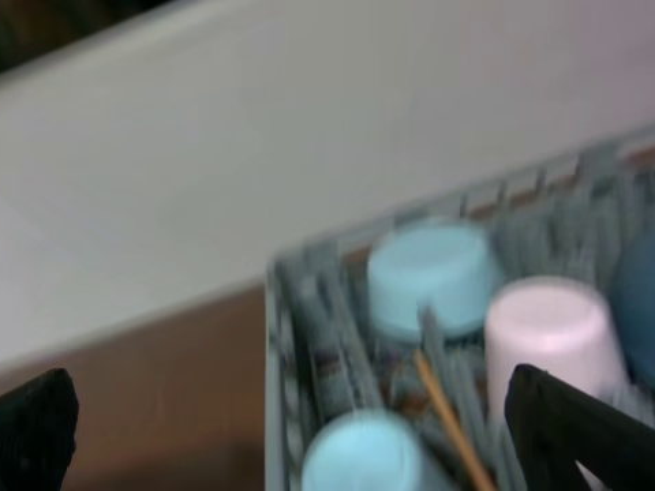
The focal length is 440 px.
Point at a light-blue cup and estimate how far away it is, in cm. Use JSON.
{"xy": [431, 265], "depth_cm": 33.5}
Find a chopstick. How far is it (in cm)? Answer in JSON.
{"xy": [441, 400], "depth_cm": 30.3}
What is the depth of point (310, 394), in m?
0.34
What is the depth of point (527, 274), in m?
0.42
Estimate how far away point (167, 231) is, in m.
0.61
